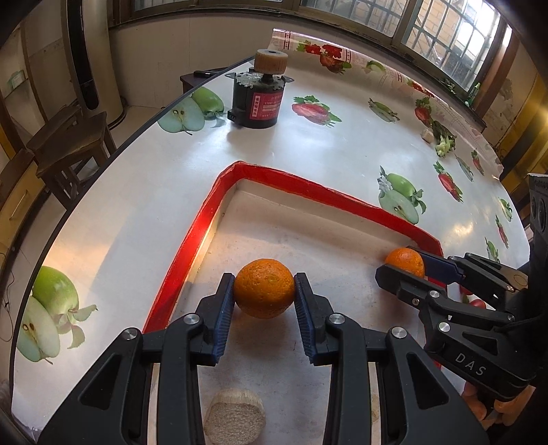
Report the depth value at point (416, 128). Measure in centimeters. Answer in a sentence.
The camera sees point (416, 128) at a depth of 34.1cm.
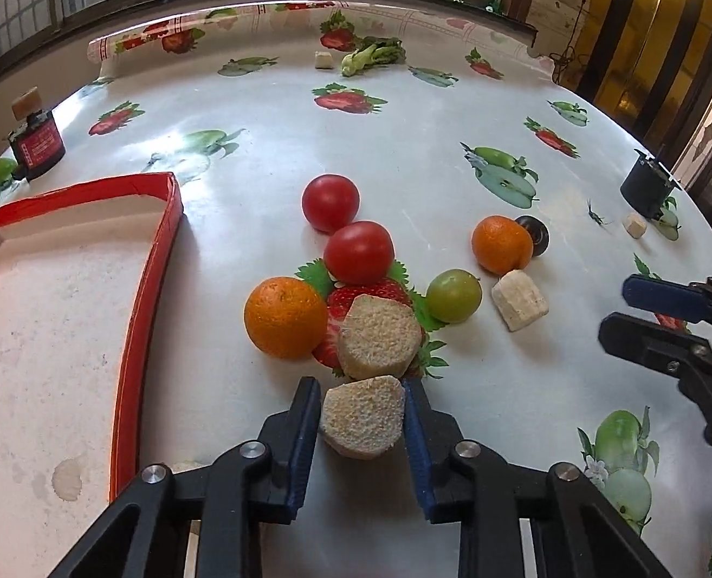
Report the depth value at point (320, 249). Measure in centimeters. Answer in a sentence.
The camera sees point (320, 249) at a depth of 18.1cm.
